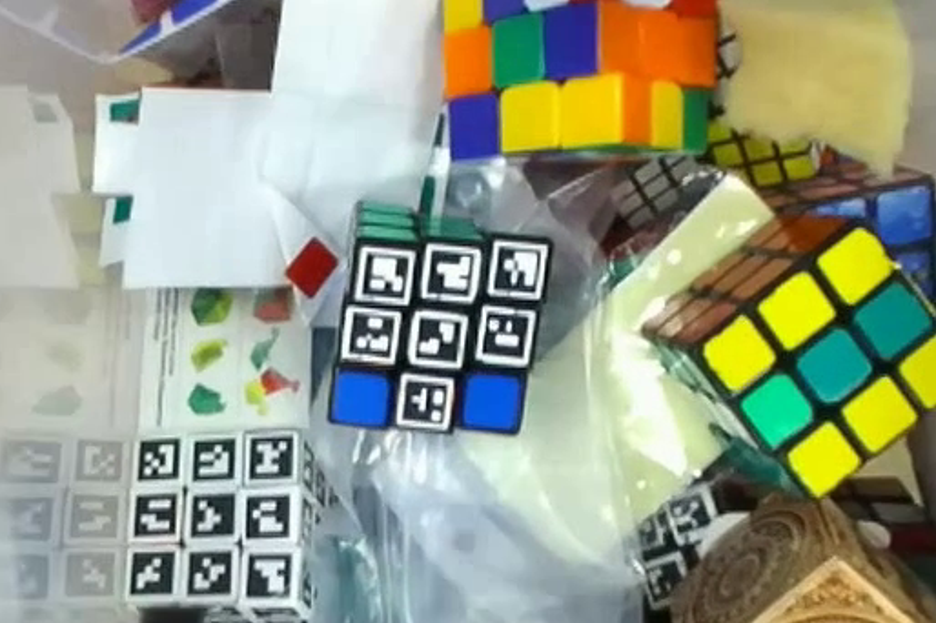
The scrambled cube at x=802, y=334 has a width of 5 cm.
